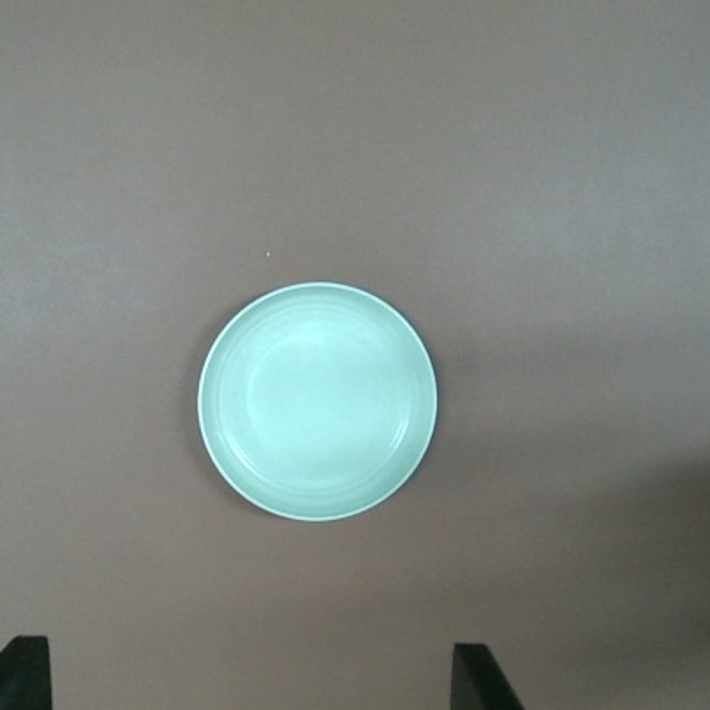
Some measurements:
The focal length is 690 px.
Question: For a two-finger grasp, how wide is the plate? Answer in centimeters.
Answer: 18.6 centimetres

